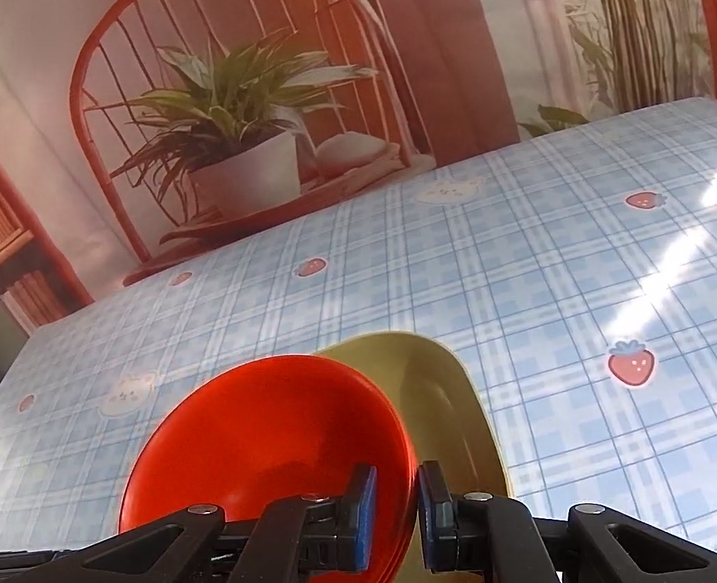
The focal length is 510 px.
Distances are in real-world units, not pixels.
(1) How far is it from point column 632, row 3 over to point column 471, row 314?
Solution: They're about 19 in apart.
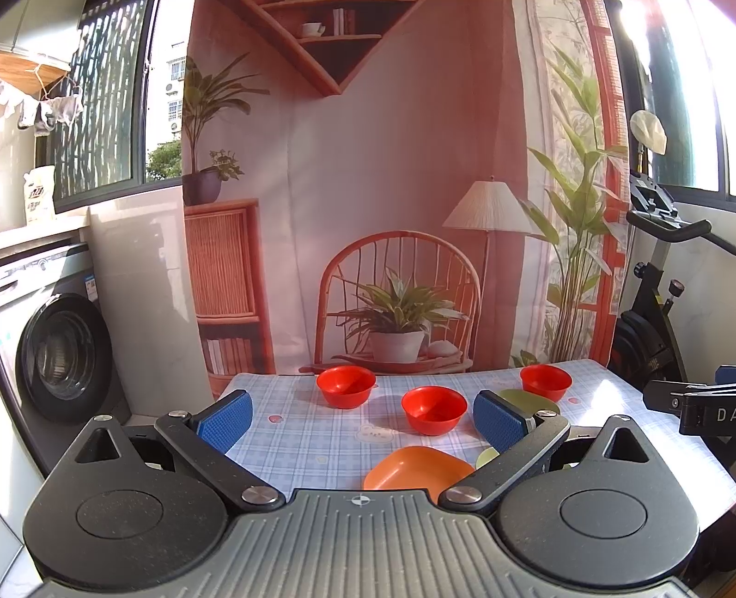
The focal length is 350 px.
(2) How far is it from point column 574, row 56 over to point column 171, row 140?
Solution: They're about 59 in apart.
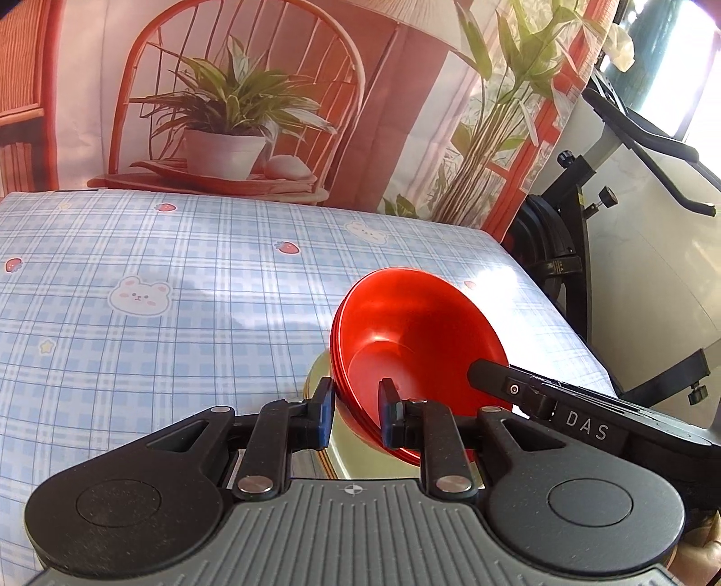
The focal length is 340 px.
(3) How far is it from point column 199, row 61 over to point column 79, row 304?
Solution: They're about 15 in apart.
